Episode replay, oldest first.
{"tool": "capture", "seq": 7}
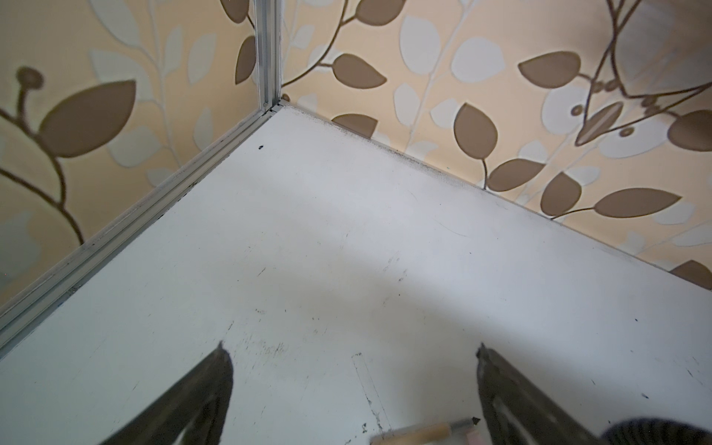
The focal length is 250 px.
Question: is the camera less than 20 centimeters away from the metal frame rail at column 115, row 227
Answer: No

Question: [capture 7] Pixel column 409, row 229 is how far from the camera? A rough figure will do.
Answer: I'd estimate 40 centimeters.

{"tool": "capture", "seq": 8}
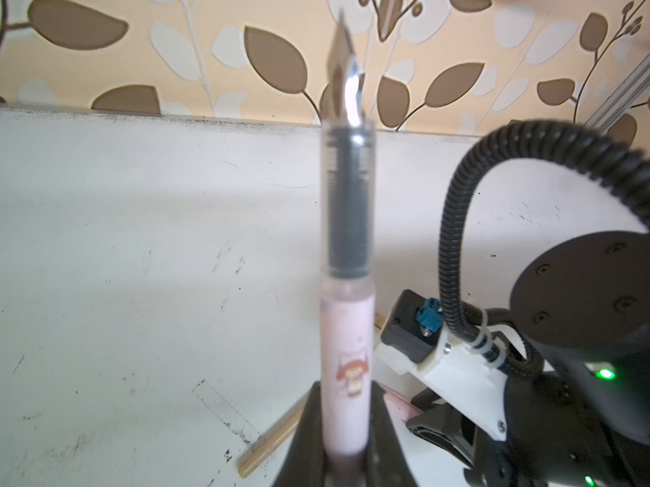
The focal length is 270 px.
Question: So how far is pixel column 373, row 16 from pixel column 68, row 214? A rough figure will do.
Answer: Somewhere around 48 centimeters.

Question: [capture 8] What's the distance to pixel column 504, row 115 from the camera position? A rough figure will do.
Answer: The depth is 58 centimeters.

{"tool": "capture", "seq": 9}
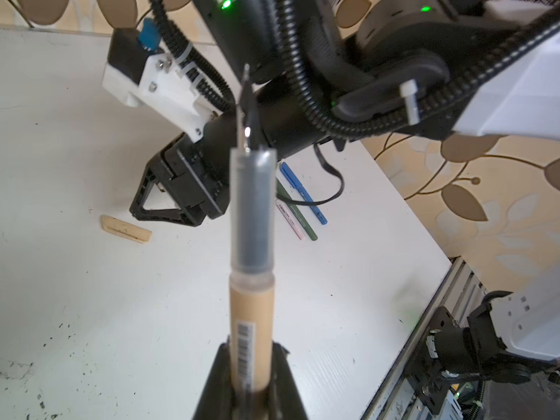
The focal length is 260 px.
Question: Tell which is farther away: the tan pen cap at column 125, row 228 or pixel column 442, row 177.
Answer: Pixel column 442, row 177, I'd say.

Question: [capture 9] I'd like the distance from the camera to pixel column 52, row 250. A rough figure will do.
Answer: Depth: 25 centimeters.

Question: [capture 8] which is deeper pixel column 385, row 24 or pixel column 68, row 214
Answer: Pixel column 385, row 24 is the farther one.

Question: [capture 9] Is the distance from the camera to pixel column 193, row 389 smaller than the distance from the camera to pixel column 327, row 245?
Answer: Yes

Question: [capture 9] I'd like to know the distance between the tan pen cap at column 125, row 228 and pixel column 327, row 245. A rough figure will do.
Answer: It comes to 33 centimeters.

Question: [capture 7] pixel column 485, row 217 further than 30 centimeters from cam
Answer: Yes

